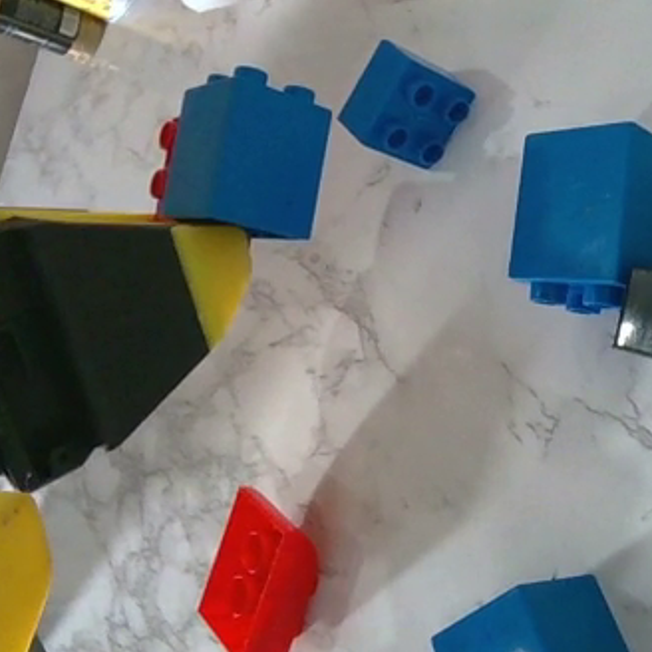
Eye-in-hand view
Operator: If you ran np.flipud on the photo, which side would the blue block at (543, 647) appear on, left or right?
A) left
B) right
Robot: B
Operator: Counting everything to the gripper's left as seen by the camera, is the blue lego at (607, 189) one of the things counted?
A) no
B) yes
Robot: A
